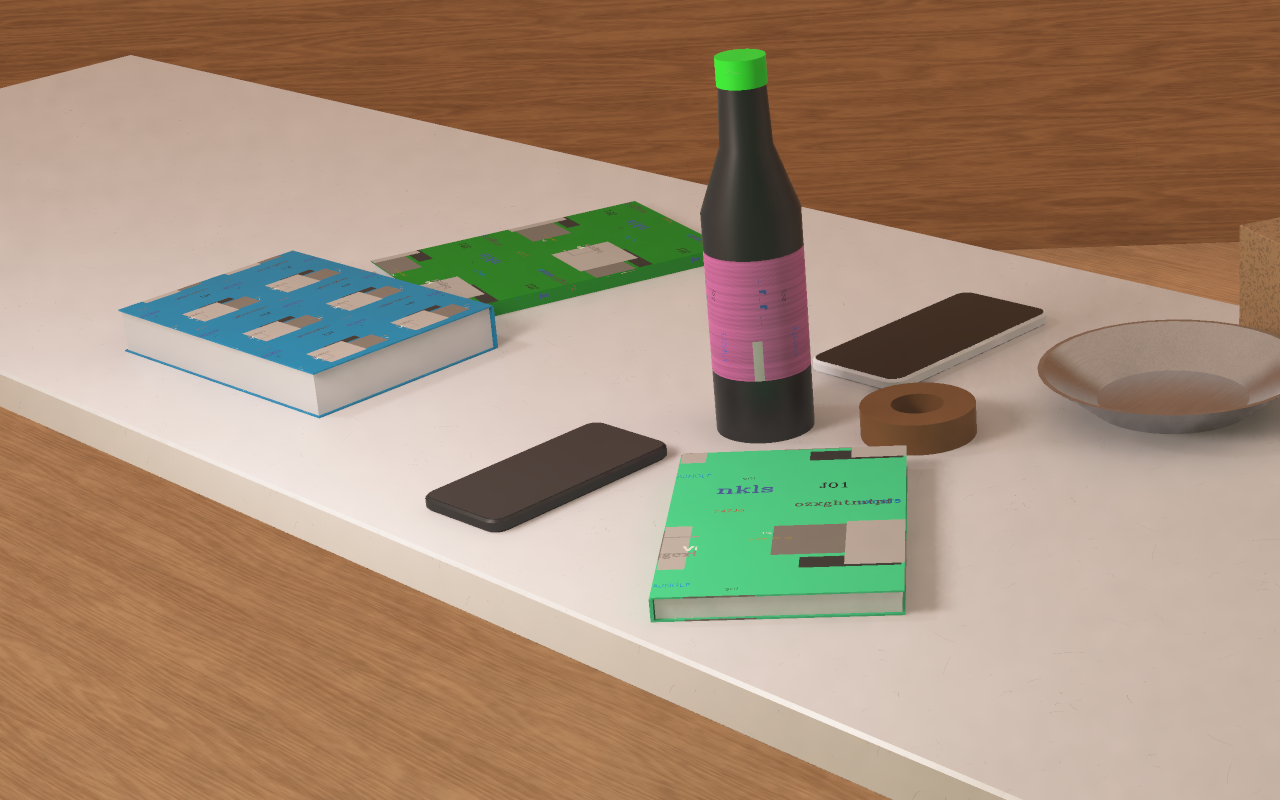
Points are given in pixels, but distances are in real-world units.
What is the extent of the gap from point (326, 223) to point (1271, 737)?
1070 millimetres

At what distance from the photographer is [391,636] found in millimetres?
3167

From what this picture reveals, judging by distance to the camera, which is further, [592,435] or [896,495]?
[592,435]

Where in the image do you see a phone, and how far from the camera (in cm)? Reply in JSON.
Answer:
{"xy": [929, 340], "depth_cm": 164.6}

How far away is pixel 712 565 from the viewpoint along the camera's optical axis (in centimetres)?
134.1

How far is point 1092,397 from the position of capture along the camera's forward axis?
153.9cm

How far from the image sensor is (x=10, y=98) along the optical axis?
252.3cm

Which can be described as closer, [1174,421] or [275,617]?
[1174,421]

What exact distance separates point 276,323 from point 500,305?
0.164m

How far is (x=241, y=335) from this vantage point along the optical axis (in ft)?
5.573

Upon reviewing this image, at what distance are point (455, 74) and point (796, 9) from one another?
0.601 m

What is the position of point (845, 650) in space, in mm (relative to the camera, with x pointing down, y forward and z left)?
(125, 1269, -102)

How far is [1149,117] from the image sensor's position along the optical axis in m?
4.249

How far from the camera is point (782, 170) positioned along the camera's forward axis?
4.890 ft

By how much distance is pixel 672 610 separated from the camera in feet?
4.313

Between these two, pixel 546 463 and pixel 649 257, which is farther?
pixel 649 257

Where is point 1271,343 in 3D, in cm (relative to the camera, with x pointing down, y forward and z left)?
(-3.4, 155.2, -38.5)

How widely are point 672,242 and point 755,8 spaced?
2.462 metres
